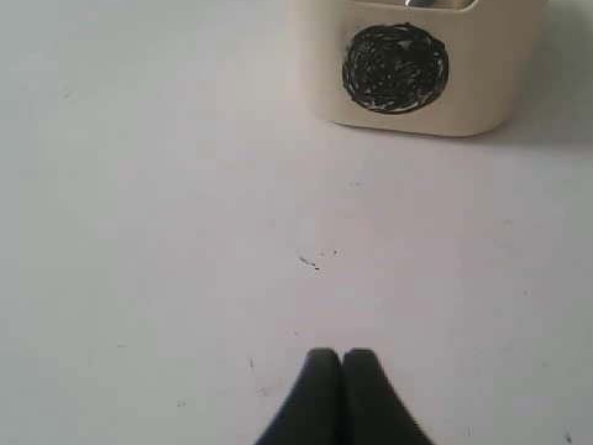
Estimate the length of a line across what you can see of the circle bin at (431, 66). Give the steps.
Physical size ≈ 14.7 cm
Opposite edges: (298, 48), (531, 48)
Size in the image = 531 - 298 = 233 px
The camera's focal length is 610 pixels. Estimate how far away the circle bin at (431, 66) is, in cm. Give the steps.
Distance = focal length * physical size / size in the image = 610 * 14.7 / 233 = 38.5 cm
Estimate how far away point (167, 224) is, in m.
0.355
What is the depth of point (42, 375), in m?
0.277
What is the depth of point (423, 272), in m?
0.329
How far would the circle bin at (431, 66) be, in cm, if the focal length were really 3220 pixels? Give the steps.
Distance = focal length * physical size / size in the image = 3220 * 14.7 / 233 = 203.2 cm
